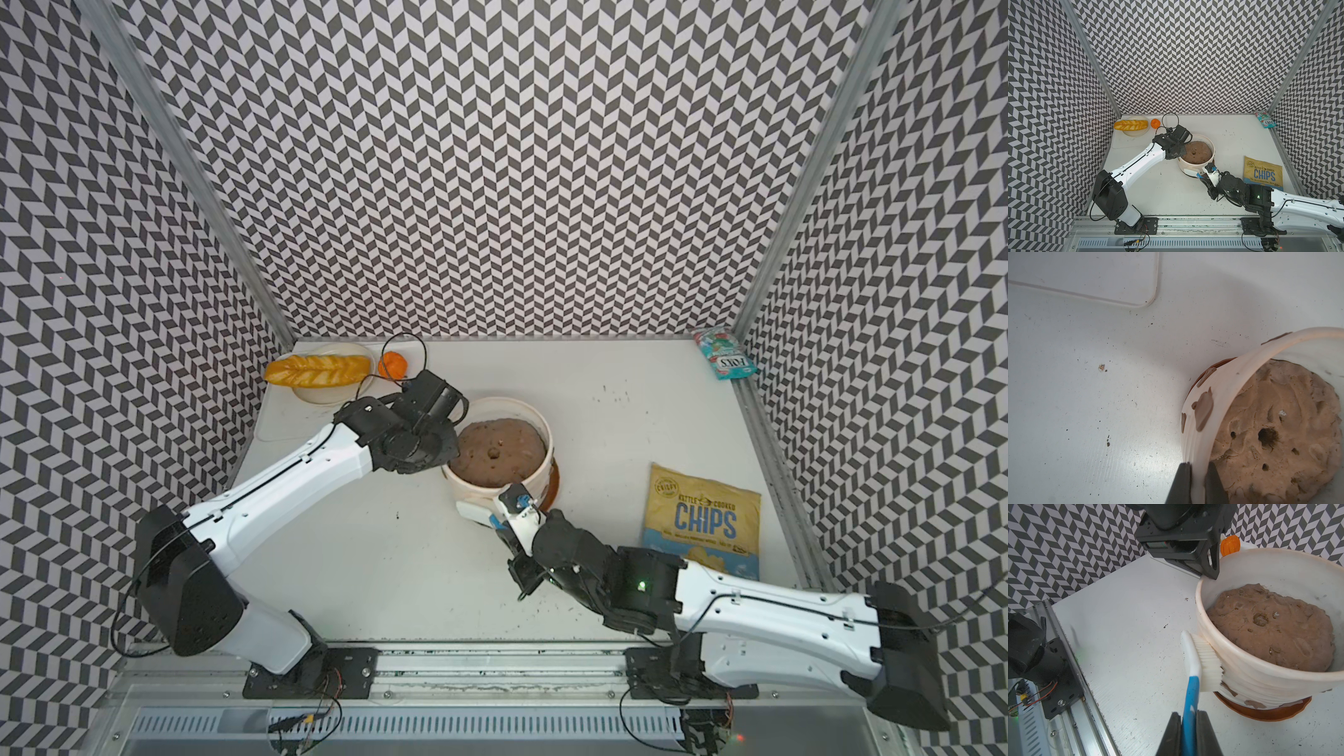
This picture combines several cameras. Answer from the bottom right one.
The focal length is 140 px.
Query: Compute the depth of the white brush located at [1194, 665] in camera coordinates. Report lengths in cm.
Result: That's 11.5 cm.
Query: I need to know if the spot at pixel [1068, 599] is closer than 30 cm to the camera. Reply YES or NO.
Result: NO
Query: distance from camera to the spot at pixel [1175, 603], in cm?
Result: The camera is 41.2 cm from the spot at pixel [1175, 603].
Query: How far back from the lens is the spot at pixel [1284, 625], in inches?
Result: Estimated at 7.4 in.
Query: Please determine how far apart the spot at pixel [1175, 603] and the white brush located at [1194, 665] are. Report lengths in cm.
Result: It comes to 31.3 cm.
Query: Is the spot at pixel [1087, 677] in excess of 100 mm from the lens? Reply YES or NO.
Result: YES
